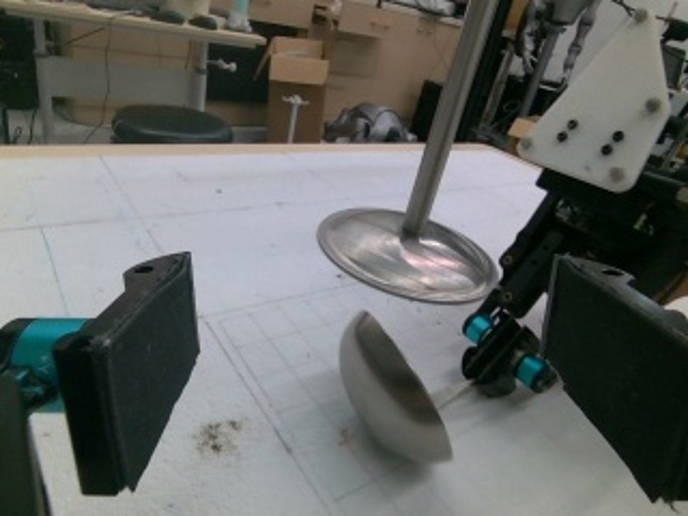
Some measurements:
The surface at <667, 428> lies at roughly 3 in from the camera.
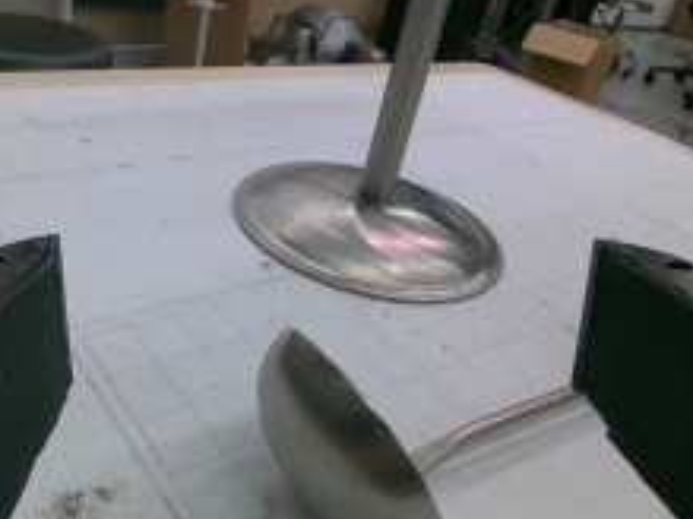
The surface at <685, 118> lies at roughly 135 in from the camera.
